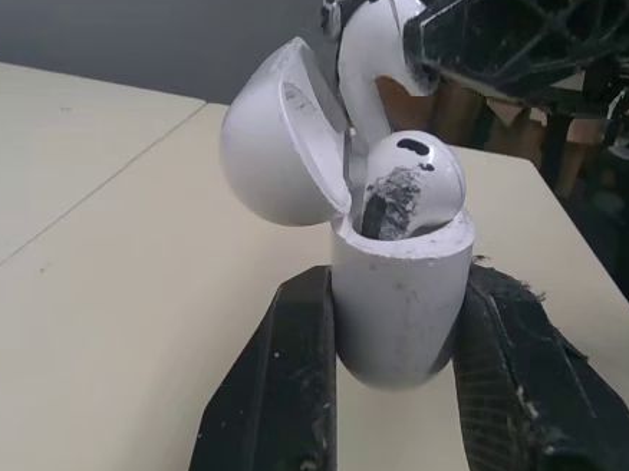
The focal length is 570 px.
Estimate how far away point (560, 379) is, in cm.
6.4
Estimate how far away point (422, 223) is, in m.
0.075
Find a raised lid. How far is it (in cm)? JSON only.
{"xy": [277, 141], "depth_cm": 7.5}
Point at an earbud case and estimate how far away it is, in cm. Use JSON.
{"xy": [404, 322], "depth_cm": 7.7}
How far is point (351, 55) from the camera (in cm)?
8.7
